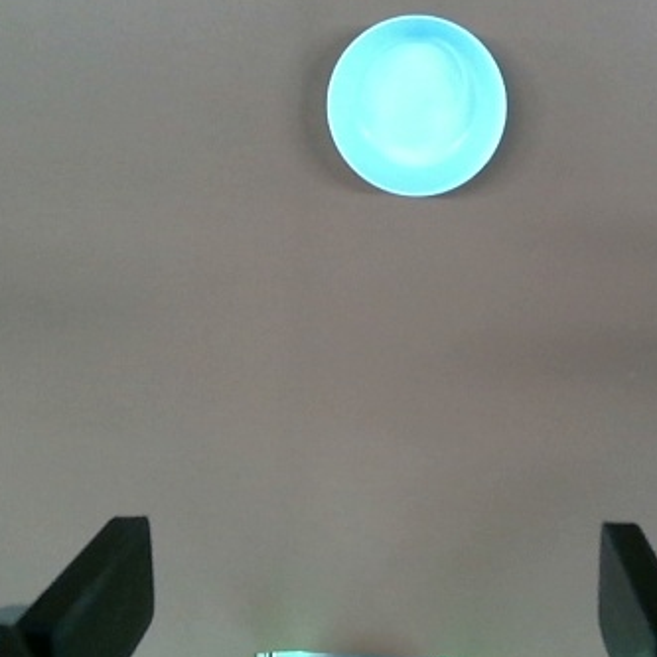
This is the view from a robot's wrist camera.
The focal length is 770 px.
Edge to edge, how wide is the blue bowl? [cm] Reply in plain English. From the image, the width of the blue bowl is estimated at 12.5cm.
